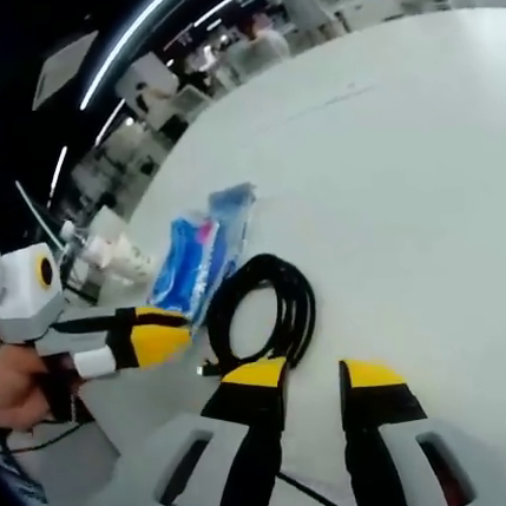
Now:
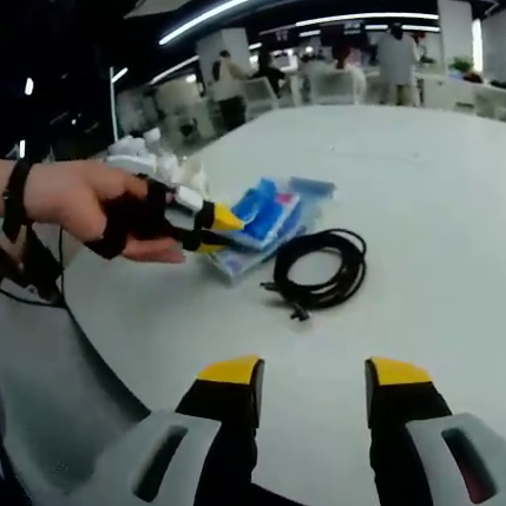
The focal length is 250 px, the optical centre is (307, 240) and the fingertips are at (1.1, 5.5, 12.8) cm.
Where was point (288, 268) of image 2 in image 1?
[224, 333]
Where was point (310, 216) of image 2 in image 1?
[237, 238]
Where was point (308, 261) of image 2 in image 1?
[245, 311]
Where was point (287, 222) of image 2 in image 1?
[212, 262]
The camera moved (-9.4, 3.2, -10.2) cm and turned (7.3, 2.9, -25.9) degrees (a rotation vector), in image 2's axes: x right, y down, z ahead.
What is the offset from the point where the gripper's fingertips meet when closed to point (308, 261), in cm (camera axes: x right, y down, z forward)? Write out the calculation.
Same point in image 1: (245, 311)
Lens distortion: small
Corrected for the turn = (245, 311) rotated by (-7.3, -2.9, 25.9) degrees = (196, 308)
Shift in x = 196 - 308 = -112 px
Pixels from centre = 196 - 307 = -111 px
Depth = (focal length * move right - pixels from centre * move ahead) / shift = (250 * (-9.4) - (-111) * (-10.2)) / (-112) = (-2350 - 1132.2) / (-112) = -3482.2 / (-112) = 31.1 cm
Right of the camera = (x - centre x) * depth / focal length = (308 - 307) * 31.1 / 250 = 0.1 cm
Down from the camera = (y - centre y) * depth / focal length = (261 - 240) * 31.1 / 250 = 2.6 cm
Offset = (right, down, depth) - fingertips = (0.1, 2.6, 31.1) - (1.1, 5.5, 12.8) = (-1.0, -2.9, 18.3) cm
Between the fingers? no
